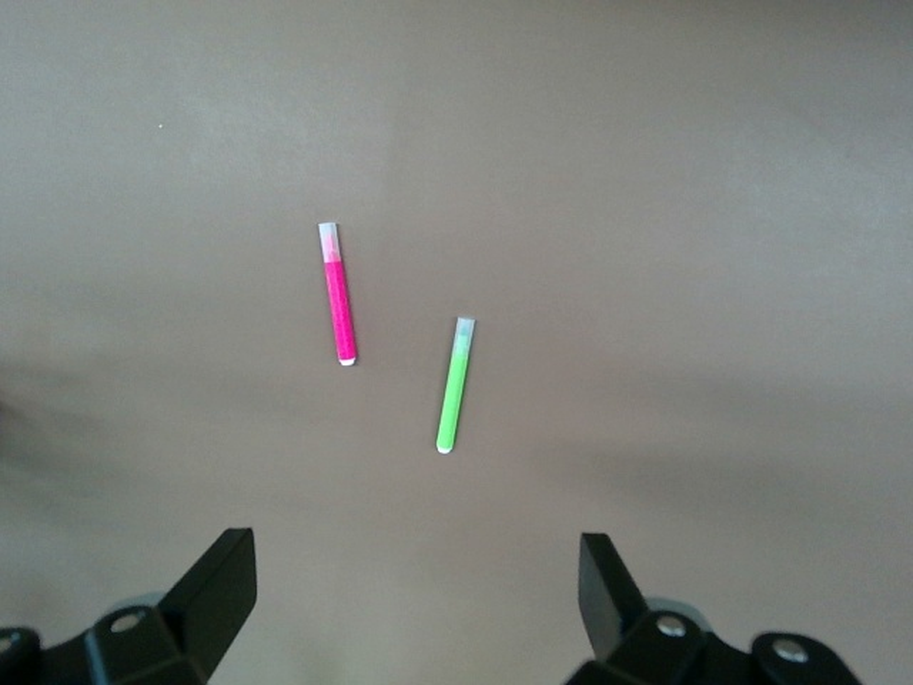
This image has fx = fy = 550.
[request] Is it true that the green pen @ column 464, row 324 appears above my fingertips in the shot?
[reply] Yes.
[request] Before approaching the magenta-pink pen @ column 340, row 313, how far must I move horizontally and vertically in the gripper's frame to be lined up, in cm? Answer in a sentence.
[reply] The gripper should go 9.7 centimeters to the left and 4.8 centimeters up.
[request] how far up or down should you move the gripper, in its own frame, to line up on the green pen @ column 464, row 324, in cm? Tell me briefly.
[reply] Move the gripper 3.8 centimeters up.
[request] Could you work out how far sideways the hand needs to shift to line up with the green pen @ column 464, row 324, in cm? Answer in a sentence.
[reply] Measured left/right from the fingertips, the green pen @ column 464, row 324 sits 1.8 centimeters to the right.
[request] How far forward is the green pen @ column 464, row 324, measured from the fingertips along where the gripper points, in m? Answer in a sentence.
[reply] Along where the gripper points, the separation between its tips and the green pen @ column 464, row 324 is 0.353 meters.
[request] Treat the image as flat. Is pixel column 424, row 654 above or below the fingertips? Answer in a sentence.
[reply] Pixel column 424, row 654 appears below the fingertips in the image.
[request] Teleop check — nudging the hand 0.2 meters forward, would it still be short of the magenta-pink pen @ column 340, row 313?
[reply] Yes.
